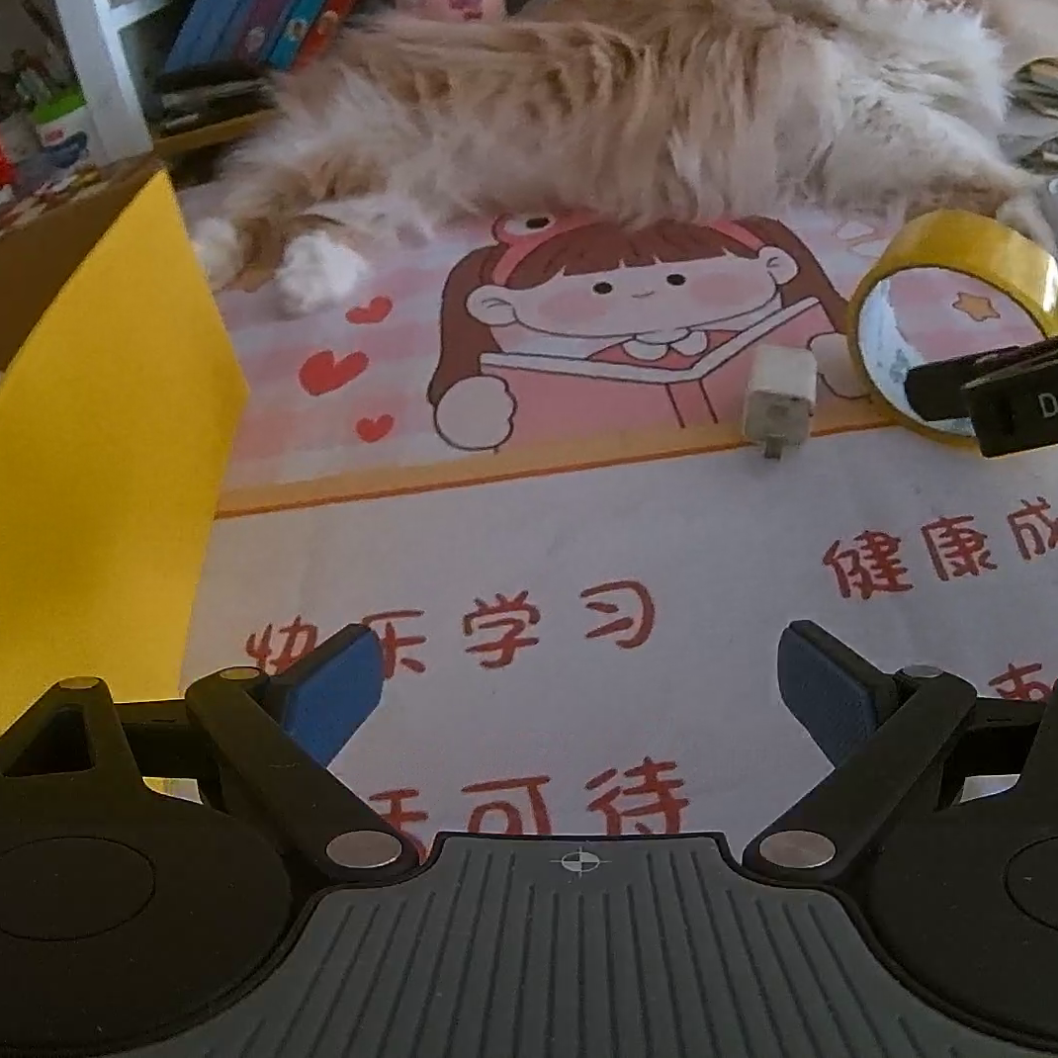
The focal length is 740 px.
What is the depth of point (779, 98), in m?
0.360
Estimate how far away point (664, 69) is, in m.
0.357
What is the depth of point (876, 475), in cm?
26.2
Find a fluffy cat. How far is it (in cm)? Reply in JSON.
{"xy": [631, 100], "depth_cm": 36.0}
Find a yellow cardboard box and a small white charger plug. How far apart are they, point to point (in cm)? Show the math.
Yellow cardboard box: pixel (77, 416), depth ≈ 17.9 cm
Small white charger plug: pixel (781, 392), depth ≈ 25.8 cm
Offset across the image ≈ 21.8 cm
Depth offset = 25.8 - 17.9 = 7.9 cm
Distance = √(offset across the image² + depth offset²) = √(21.8² + 7.9²) = 23.2 cm
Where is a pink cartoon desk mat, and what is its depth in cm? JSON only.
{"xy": [581, 525], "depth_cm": 25.5}
